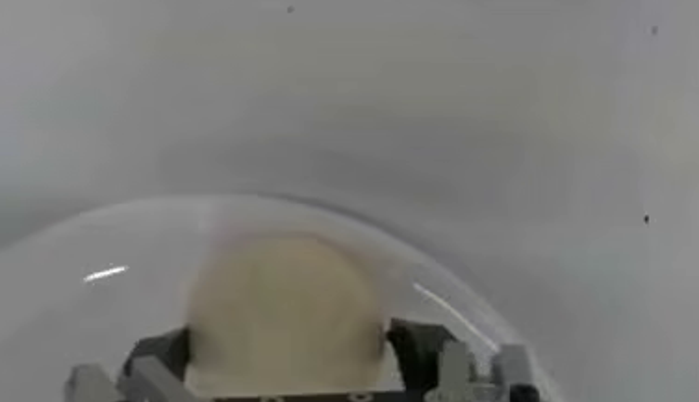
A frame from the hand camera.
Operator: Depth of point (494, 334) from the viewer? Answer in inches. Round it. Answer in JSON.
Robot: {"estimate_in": 10}
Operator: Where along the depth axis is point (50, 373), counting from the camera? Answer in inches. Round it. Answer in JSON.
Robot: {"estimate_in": 9}
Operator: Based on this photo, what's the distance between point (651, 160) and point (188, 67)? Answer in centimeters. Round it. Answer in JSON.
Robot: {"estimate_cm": 22}
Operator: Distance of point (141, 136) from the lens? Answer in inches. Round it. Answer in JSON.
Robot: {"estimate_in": 10}
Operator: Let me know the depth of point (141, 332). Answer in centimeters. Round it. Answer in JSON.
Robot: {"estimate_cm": 24}
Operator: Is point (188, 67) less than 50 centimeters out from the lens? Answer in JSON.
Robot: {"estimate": true}
